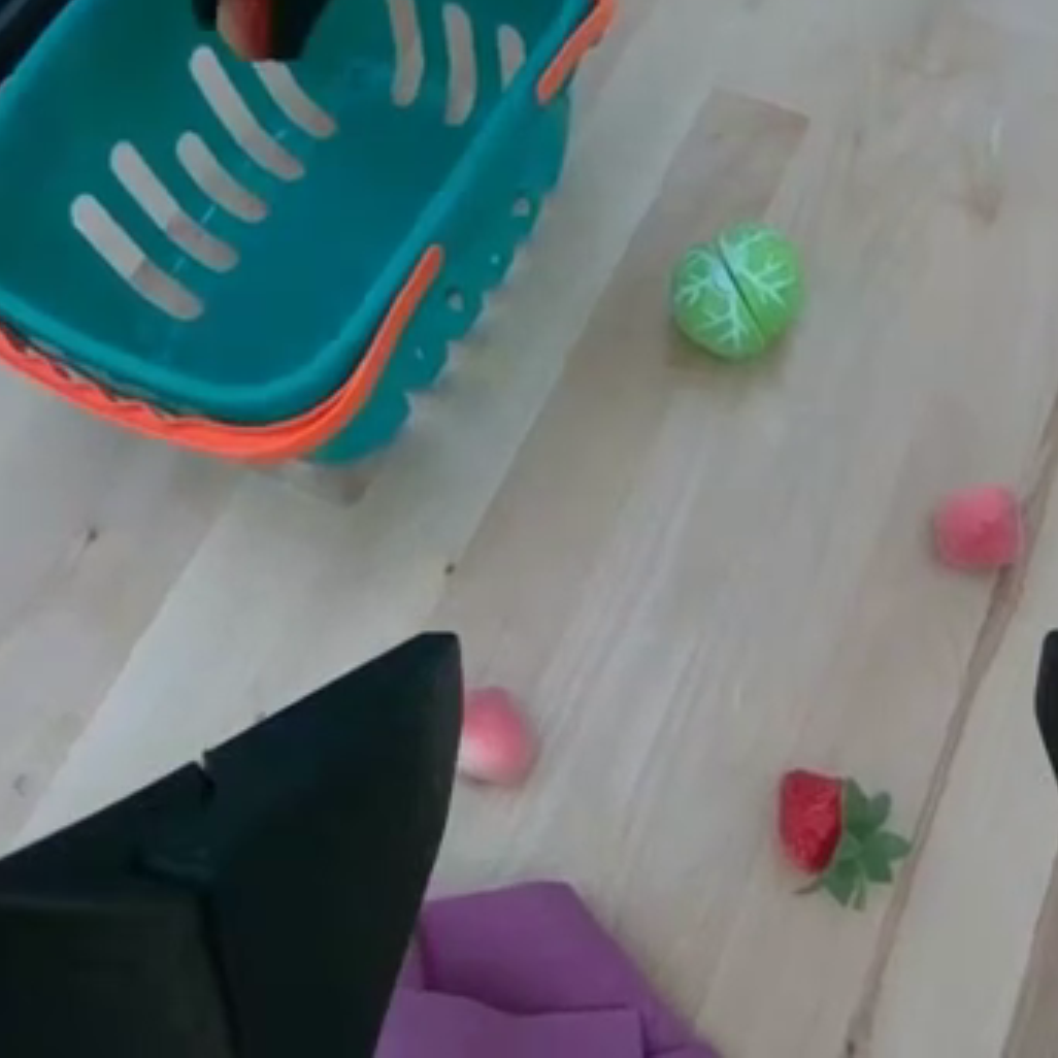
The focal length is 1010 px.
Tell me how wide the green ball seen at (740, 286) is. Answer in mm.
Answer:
51 mm
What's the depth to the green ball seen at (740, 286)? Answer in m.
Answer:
0.375 m
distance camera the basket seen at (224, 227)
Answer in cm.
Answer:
42.5 cm
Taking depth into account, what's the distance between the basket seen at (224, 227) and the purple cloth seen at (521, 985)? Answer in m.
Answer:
0.325 m
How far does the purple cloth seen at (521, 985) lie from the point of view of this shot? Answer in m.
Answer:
0.306 m
